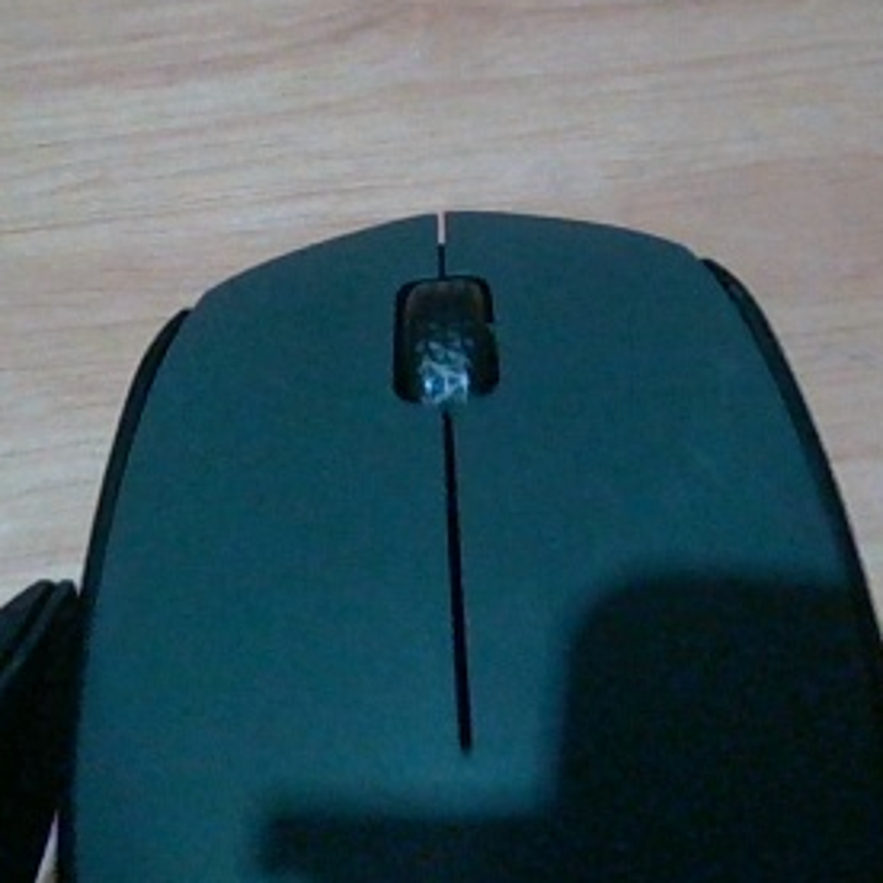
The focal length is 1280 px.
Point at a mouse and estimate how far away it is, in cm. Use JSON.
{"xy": [487, 676], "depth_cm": 8.2}
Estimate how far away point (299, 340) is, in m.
0.105
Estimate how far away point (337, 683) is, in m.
0.083
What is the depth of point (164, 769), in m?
0.081
